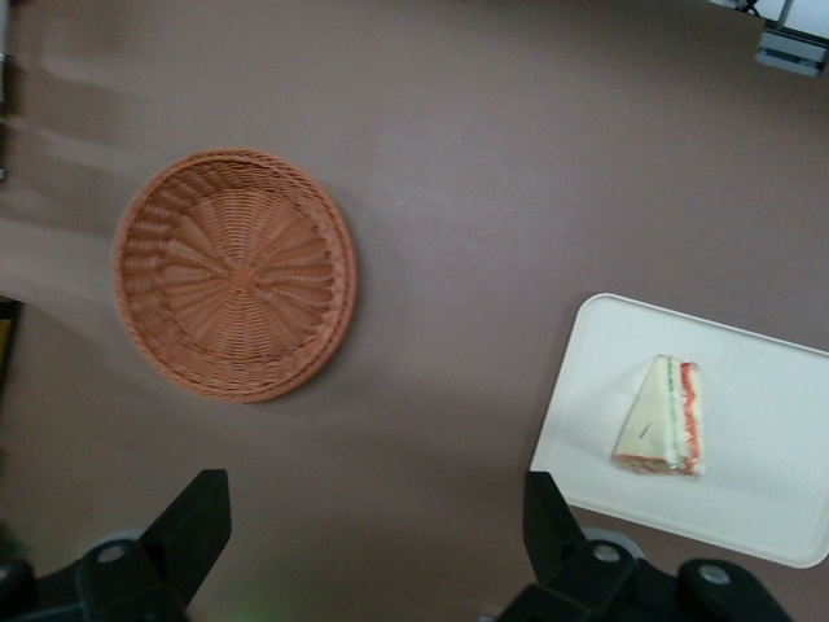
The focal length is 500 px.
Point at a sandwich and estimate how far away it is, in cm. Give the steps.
Location: (663, 417)
Edges: (657, 473), (664, 355)
Size in the image = √((664 − 657)² + (473 − 355)²) = 118 px
Actual size ≈ 14.0 cm
Distance = focal length × actual size / size in the image = 500 × 14.0 / 118 = 59.3 cm
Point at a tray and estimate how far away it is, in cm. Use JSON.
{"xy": [777, 480], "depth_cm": 61.3}
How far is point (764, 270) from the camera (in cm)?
59.2
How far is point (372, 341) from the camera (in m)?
0.630
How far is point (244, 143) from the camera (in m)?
0.619
